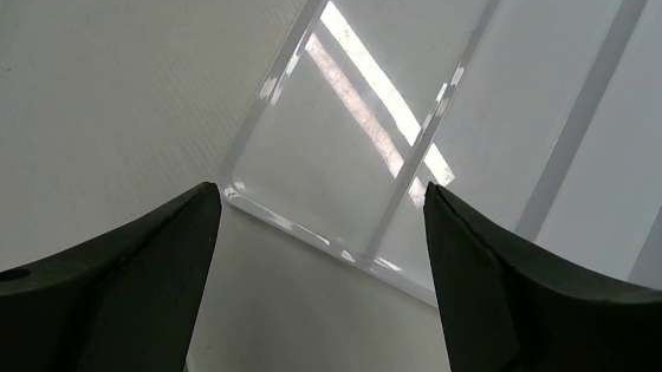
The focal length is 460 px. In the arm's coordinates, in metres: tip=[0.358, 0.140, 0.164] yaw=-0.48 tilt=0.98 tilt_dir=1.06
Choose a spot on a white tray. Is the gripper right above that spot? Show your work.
White tray: at (318, 229)
Where the gripper would land: (323, 192)
Gap right in the image ≈ -0.002 m
Gap up in the image ≈ -0.024 m
Image right, in the arm's axes = (cos(yaw), sin(yaw)) = (cos(-0.48), sin(-0.48)) = (0.887, -0.462)
Image up, in the arm's axes = (-sin(yaw), cos(yaw)) = (0.462, 0.887)
Move = gap right × image right + gap up × image up = -0.002 × (0.887, -0.462) + (-0.024) × (0.462, 0.887) = (-0.013, -0.020) m
New position = tip + move = (0.358, 0.140) + (-0.013, -0.020) = (0.345, 0.120) m
Distance to move = √((-0.013)² + (-0.020)²) = 0.024 m
Lined up (within 0.02 m)? 0.024 ≥ 0.02, so no
